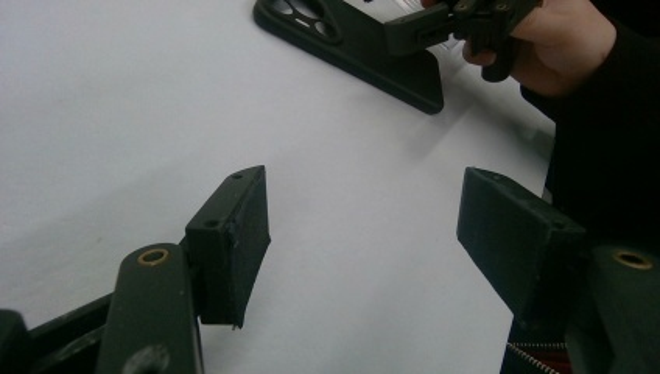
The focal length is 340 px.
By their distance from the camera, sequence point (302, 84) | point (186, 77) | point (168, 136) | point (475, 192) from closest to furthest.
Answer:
point (475, 192) < point (168, 136) < point (186, 77) < point (302, 84)

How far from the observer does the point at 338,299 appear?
164 millimetres

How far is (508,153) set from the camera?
0.311m

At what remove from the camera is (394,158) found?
23.3 cm

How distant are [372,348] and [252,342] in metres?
0.058

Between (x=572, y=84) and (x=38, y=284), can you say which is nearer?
(x=38, y=284)

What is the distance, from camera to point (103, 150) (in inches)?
5.75

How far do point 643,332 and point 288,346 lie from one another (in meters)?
0.122

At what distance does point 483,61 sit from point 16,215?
312 millimetres

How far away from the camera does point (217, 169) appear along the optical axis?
0.167 m

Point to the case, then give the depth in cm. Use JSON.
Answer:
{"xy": [351, 47], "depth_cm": 25.5}

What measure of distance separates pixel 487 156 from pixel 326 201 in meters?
0.177

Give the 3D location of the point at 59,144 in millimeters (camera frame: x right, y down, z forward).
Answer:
(-112, -18, 139)

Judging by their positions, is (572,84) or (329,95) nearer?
(329,95)

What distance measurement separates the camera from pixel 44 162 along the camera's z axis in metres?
0.133

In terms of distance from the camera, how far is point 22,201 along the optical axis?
0.407ft

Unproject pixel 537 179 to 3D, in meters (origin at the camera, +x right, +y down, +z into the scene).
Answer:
(0.195, -0.007, 0.316)

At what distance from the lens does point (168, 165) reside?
15.6 cm
